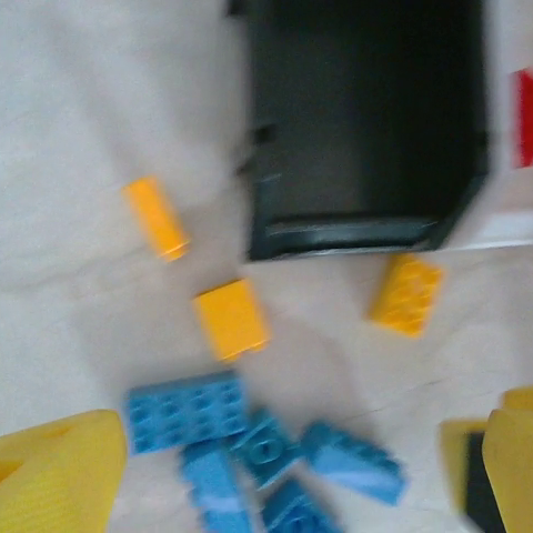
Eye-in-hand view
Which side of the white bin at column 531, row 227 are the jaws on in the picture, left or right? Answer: Left
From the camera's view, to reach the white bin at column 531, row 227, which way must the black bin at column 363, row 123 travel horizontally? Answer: Right
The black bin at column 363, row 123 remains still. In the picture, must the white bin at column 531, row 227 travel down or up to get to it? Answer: Up
